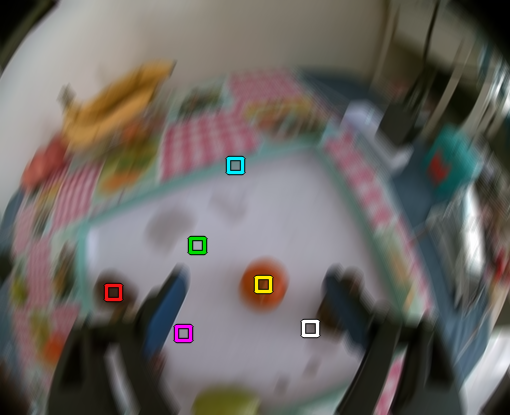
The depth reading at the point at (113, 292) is 13.2 centimetres.
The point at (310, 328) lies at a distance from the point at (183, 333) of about 10.8 centimetres.
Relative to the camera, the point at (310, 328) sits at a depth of 14.0 centimetres.
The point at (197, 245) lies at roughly 17.2 centimetres from the camera.
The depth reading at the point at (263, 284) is 13.0 centimetres.
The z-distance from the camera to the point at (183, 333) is 14.0 centimetres.
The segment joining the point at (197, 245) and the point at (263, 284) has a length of 7.5 centimetres.
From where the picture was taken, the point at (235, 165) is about 18.1 centimetres away.
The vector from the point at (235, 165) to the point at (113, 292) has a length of 16.5 centimetres.
